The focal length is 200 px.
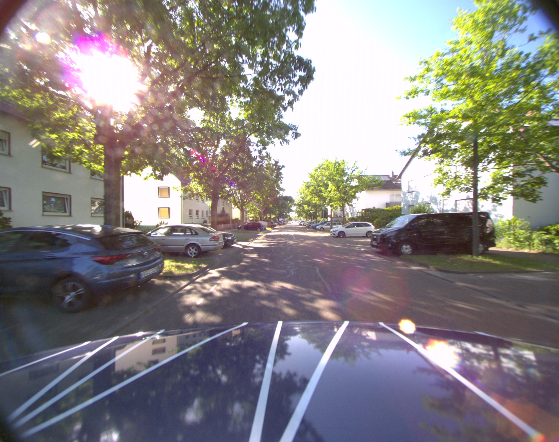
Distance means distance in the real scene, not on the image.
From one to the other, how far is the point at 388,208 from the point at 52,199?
33316 mm

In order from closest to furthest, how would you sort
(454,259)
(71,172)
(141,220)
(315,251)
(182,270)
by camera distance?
(182,270), (454,259), (315,251), (71,172), (141,220)

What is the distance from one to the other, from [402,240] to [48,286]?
34.7ft

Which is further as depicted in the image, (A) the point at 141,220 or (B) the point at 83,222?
(A) the point at 141,220

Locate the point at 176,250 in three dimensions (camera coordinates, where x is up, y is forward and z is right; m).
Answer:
(-1.25, 8.99, -4.79)

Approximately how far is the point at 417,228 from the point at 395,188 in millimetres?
28901

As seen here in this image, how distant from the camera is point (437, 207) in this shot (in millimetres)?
17835

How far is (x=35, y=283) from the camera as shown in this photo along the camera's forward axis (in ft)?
10.4

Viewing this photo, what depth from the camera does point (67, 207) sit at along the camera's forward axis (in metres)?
12.9

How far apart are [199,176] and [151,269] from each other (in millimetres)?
10976

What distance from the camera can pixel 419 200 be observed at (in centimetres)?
2010

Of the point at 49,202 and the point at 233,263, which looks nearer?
the point at 233,263

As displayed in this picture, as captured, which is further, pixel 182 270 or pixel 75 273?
pixel 182 270

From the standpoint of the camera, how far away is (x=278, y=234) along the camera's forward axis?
24151 mm

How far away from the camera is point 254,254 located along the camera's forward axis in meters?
9.89

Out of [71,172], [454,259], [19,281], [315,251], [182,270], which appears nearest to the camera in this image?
[19,281]

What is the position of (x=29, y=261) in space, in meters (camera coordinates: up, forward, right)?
(-0.65, 3.32, -4.25)

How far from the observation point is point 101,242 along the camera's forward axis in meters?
3.71

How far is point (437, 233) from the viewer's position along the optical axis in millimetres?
8555

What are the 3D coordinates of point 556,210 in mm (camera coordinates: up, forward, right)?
(757, 11955, 16781)

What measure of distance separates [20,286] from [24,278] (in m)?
0.18

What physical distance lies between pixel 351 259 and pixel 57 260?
8731 millimetres

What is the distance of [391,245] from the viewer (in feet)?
28.5
